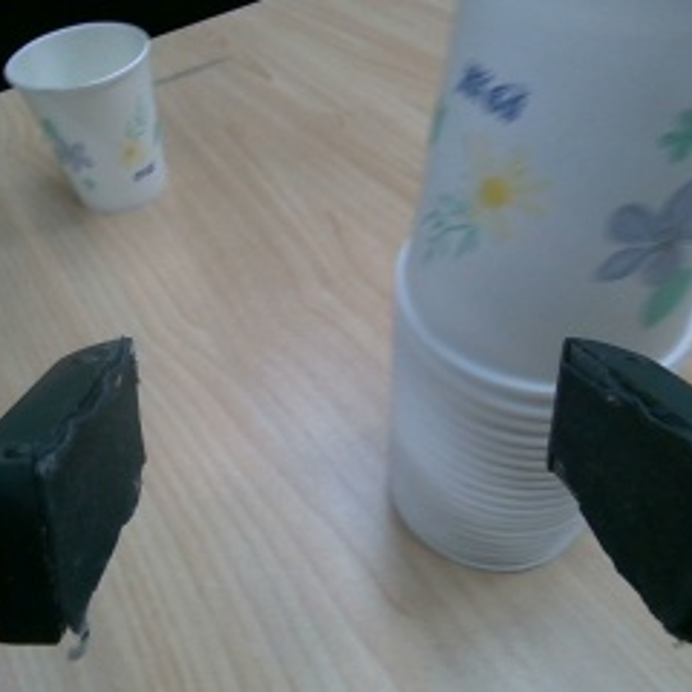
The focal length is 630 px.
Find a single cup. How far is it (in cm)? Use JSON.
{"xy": [85, 113], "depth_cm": 30.8}
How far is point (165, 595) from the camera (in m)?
0.218
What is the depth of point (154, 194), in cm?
36.5
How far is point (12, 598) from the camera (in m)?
0.068
